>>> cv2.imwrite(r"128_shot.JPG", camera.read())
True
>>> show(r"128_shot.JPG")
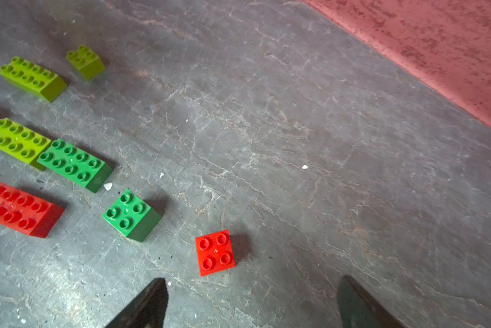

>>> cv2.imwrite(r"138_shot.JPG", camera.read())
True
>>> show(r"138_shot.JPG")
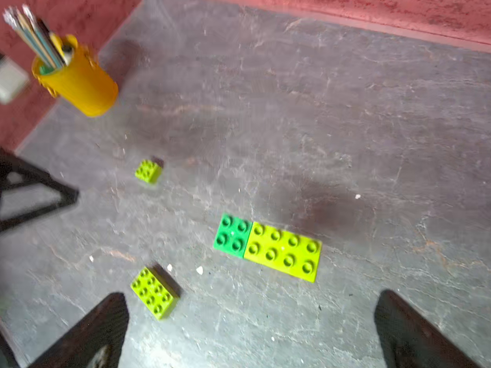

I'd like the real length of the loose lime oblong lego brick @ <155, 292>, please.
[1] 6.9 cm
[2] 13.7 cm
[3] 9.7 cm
1
